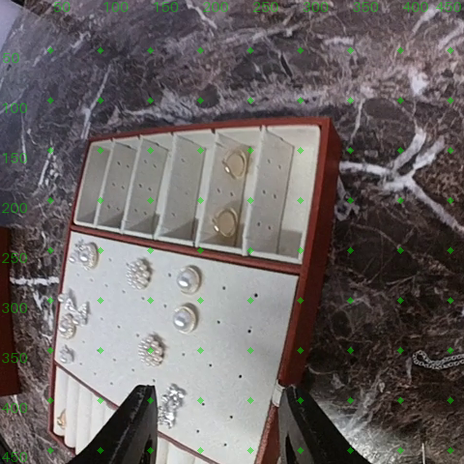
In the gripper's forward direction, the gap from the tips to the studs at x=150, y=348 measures 4.4 centimetres.
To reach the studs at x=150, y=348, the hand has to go left.
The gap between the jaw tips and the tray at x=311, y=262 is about 5.8 centimetres.
